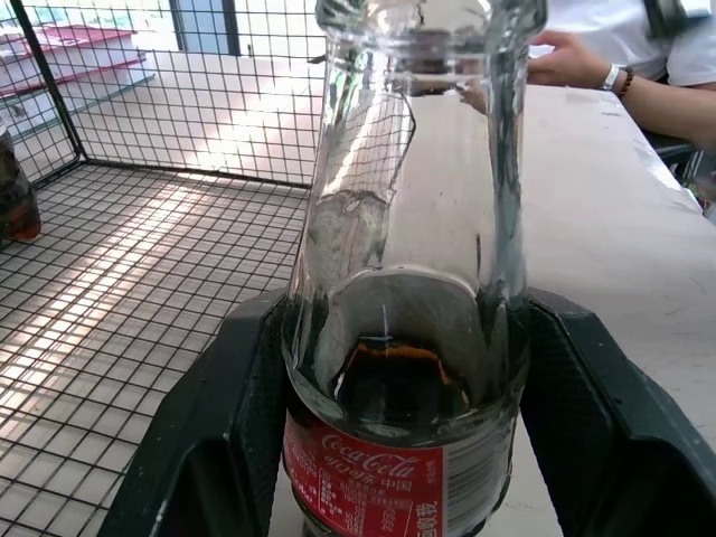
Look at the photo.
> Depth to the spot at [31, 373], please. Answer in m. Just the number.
0.20
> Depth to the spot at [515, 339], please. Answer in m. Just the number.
0.08
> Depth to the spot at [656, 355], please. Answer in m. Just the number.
0.21
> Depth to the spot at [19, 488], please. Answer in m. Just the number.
0.16
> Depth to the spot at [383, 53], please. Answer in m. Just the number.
0.07
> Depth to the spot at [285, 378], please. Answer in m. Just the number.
0.08
